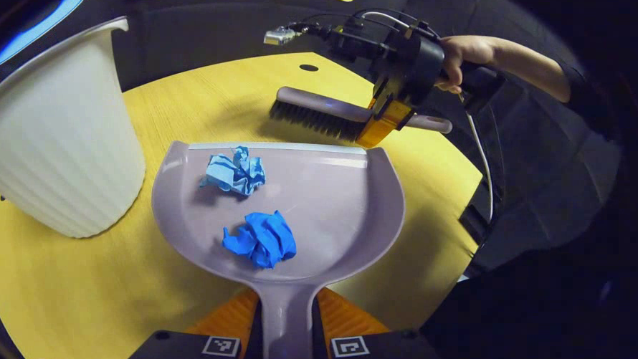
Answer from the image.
Given the spot at (261,328) and the spot at (256,299), the farther one from the lens is the spot at (256,299).
From where the picture was taken, the spot at (395,353) is about 0.058 metres away.
The spot at (404,331) has a depth from the camera of 0.072 metres.
